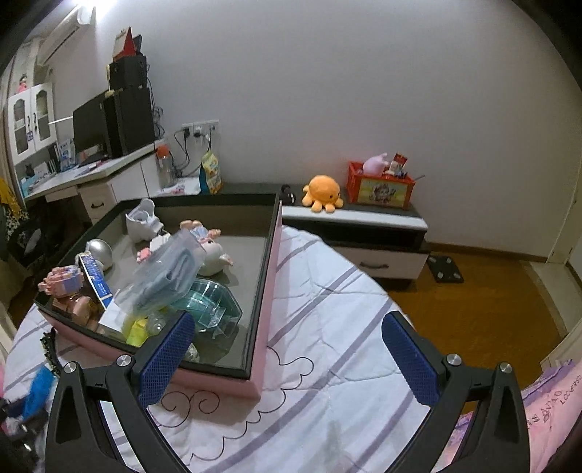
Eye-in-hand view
What's the camera depth reading for point (226, 190)?
[a] 46.4 inches
[b] 23.7 inches
[a]
Depth reading at point (174, 426)?
[a] 4.5 inches
[b] 2.7 inches
[a]
If you stretched a string from point (226, 190) straight to point (174, 426), how long would it be?
[a] 46.6 inches
[b] 69.6 inches
[a]
point (376, 294) further than 19 inches from cam
[a] No
[b] Yes
[a]
Tell me whether point (172, 350) is closer to the camera than point (424, 308).
[a] No
[b] Yes
[b]
Now find how far point (424, 308) is from point (376, 294).
[a] 5.5 inches
[b] 21.0 inches
[c] 10.7 inches
[d] 41.2 inches
[d]
Camera distance of point (204, 303)?
[a] 6.3 inches
[b] 4.1 inches
[a]
What depth would a depth sensor at the camera report for point (178, 187)?
[a] 23.0 inches
[b] 43.2 inches
[b]
